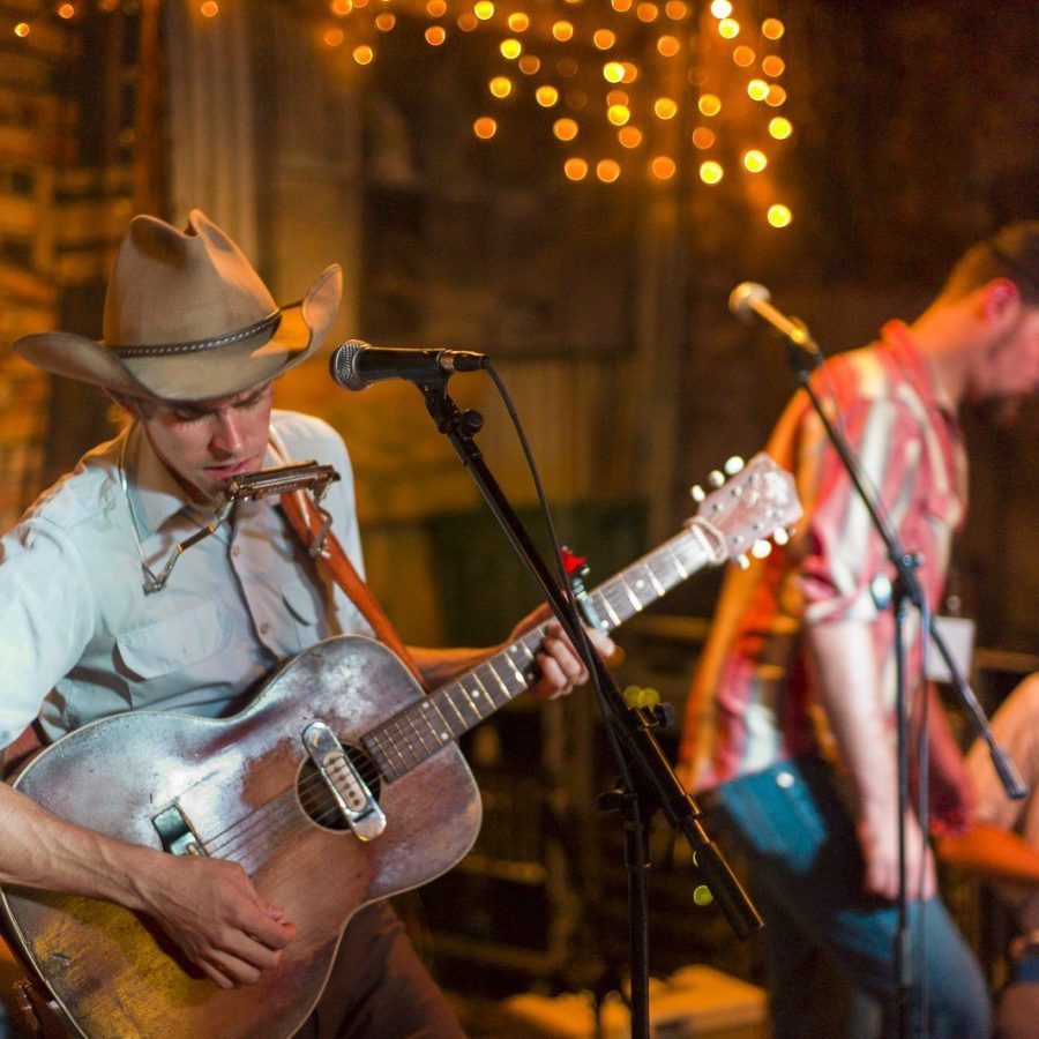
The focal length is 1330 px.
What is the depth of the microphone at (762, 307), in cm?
315.0
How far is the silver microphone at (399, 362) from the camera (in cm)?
203.9
